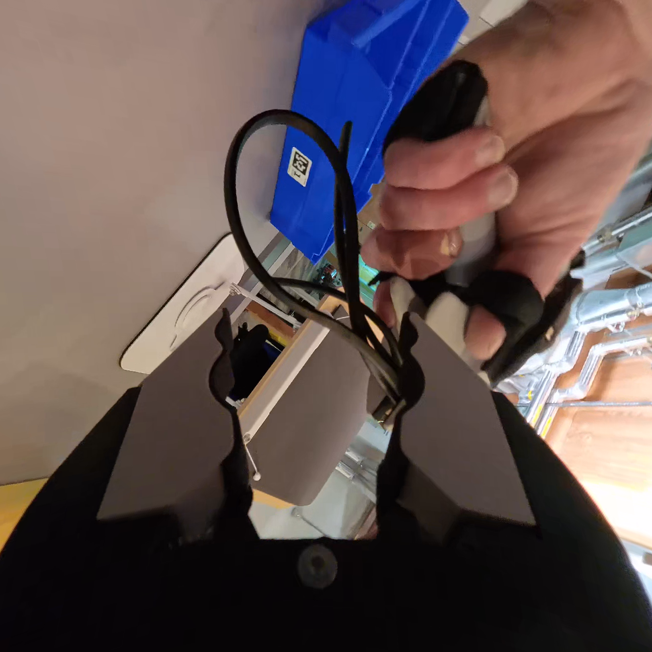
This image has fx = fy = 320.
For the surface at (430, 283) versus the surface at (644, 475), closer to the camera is the surface at (430, 283).
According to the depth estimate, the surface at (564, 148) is fourteen centimetres from the camera.
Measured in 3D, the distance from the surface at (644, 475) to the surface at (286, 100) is three hundred thirty-nine centimetres.
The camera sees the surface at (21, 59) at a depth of fourteen centimetres.
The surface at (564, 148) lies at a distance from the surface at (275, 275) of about four hundred twelve centimetres.
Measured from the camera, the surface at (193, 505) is six centimetres away.
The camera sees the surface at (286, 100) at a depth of thirty-six centimetres.
